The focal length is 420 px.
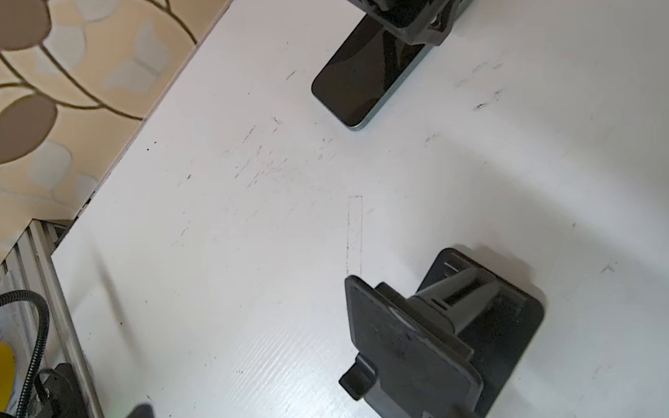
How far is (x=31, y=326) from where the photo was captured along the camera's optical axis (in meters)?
0.480

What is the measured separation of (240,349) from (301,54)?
25.8cm

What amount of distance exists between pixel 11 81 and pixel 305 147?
0.349 meters

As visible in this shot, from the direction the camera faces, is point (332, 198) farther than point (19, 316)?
No

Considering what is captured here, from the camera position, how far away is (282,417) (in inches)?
12.59

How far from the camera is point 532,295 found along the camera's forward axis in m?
0.269

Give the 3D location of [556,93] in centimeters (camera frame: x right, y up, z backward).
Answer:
(14.5, 7.2, -28.8)

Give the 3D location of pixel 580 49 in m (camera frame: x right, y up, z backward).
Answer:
(0.160, 0.099, -0.288)

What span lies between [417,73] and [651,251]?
0.185m

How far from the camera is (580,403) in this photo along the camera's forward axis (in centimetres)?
24.8

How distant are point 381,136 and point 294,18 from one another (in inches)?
6.42

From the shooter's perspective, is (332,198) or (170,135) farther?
(170,135)

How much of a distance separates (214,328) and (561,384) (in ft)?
0.853

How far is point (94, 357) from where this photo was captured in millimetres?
425

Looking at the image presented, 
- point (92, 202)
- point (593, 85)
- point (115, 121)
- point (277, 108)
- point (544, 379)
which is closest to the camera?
point (544, 379)

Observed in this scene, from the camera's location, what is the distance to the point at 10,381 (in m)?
0.458

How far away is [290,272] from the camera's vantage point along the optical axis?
1.132 feet

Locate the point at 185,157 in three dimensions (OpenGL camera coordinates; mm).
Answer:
(-163, 53, -436)

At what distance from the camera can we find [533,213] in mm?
278

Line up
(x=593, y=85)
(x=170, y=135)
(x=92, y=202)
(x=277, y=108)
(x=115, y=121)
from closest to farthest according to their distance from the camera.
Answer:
1. (x=593, y=85)
2. (x=277, y=108)
3. (x=170, y=135)
4. (x=92, y=202)
5. (x=115, y=121)

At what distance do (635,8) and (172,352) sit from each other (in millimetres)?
433

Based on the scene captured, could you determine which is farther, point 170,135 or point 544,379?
point 170,135

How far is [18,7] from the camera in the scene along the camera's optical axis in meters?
0.390
